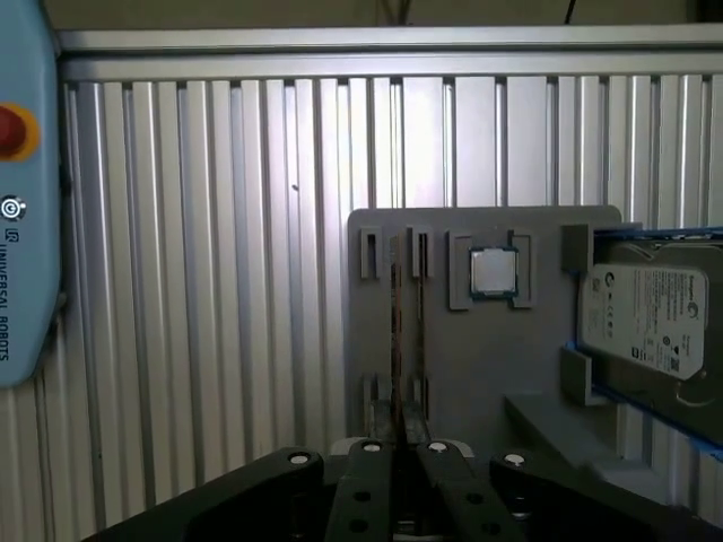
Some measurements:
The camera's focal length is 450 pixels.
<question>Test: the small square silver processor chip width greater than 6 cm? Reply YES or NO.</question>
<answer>NO</answer>
